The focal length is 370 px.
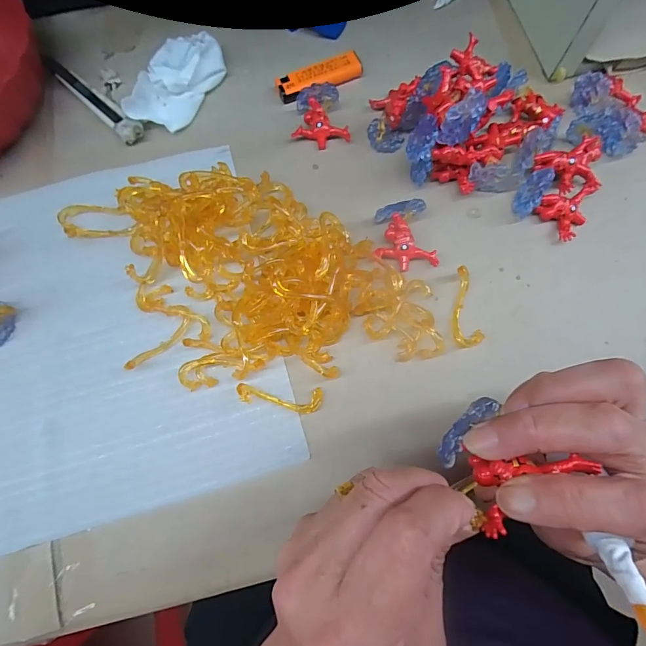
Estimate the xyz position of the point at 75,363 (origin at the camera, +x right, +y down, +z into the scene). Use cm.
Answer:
(-18.1, 2.9, 27.2)

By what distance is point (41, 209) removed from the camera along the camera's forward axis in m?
0.313

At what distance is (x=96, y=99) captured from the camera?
1.136ft

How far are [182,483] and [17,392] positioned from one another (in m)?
0.138

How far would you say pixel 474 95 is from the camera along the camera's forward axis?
0.251 meters

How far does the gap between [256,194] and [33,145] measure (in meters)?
0.228

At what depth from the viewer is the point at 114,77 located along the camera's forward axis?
0.363 metres

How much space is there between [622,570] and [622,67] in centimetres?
41.3

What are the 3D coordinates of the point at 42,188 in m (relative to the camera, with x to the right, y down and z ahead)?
(-0.244, -0.117, 0.323)

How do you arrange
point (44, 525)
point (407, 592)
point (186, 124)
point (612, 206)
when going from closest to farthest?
point (407, 592) → point (44, 525) → point (612, 206) → point (186, 124)

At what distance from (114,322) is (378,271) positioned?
205mm

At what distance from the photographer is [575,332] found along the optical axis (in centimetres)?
26.7

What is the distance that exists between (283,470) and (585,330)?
0.236 metres

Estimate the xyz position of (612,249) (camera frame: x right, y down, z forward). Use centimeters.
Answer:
(22.4, -5.6, 28.7)

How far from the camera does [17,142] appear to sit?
1.125 feet

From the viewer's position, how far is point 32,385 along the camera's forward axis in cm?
26.7

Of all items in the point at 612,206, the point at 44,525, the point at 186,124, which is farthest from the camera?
the point at 186,124

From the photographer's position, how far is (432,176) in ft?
0.999

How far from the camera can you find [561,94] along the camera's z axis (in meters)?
0.339

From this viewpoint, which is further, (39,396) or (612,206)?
(612,206)

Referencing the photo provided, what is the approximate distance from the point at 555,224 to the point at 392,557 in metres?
0.281

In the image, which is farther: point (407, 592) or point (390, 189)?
point (390, 189)

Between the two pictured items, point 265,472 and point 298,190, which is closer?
point 265,472
